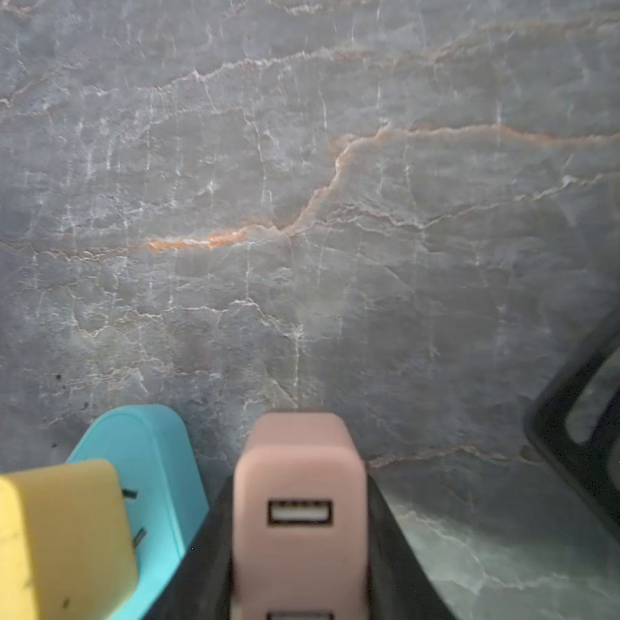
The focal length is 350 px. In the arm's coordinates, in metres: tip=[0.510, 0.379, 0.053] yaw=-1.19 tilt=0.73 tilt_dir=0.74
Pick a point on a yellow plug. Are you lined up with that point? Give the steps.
Yellow plug: at (16, 548)
Spot straight below the gripper: (294, 501)
Error right in the picture ≈ -0.051 m
Error up in the picture ≈ -0.003 m
Picture right, in the arm's axes = (cos(yaw), sin(yaw)) = (cos(-1.19), sin(-1.19)) = (0.372, -0.928)
Picture up, in the arm's axes = (-sin(yaw), cos(yaw)) = (0.928, 0.372)
Move = error right × picture right + error up × picture up = -0.051 × (0.372, -0.928) + (-0.003) × (0.928, 0.372) = (-0.022, 0.046) m
Goal = tip + move = (0.510, 0.379) + (-0.022, 0.046) = (0.488, 0.425) m
Distance to move = √((-0.022)² + 0.046²) = 0.051 m
Lined up (within 0.02 m)? 0.051 ≥ 0.02, so no
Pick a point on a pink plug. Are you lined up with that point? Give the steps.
Pink plug: at (297, 515)
Spot straight below the gripper: (294, 501)
Error right in the picture ≈ 0.010 m
Error up in the picture ≈ 0.006 m (as if seen from straight overhead; perspective puts the point's pixel below the landing spot)
Picture right, in the arm's axes = (cos(yaw), sin(yaw)) = (cos(-1.19), sin(-1.19)) = (0.372, -0.928)
Picture up, in the arm's axes = (-sin(yaw), cos(yaw)) = (0.928, 0.372)
Move = error right × picture right + error up × picture up = 0.010 × (0.372, -0.928) + 0.006 × (0.928, 0.372) = (0.009, -0.007) m
Goal = tip + move = (0.510, 0.379) + (0.009, -0.007) = (0.519, 0.372) m
Distance to move = √(0.009² + (-0.007)²) = 0.011 m
Lined up (within 0.02 m)? 0.011 < 0.02, so yes
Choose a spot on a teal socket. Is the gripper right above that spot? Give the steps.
Teal socket: at (145, 456)
Spot straight below the gripper: (294, 501)
Error right in the picture ≈ -0.054 m
Error up in the picture ≈ 0.007 m
Picture right, in the arm's axes = (cos(yaw), sin(yaw)) = (cos(-1.19), sin(-1.19)) = (0.372, -0.928)
Picture up, in the arm's axes = (-sin(yaw), cos(yaw)) = (0.928, 0.372)
Move = error right × picture right + error up × picture up = -0.054 × (0.372, -0.928) + 0.007 × (0.928, 0.372) = (-0.014, 0.053) m
Goal = tip + move = (0.510, 0.379) + (-0.014, 0.053) = (0.496, 0.432) m
Distance to move = √((-0.014)² + 0.053²) = 0.055 m
Lined up (within 0.02 m)? 0.055 ≥ 0.02, so no
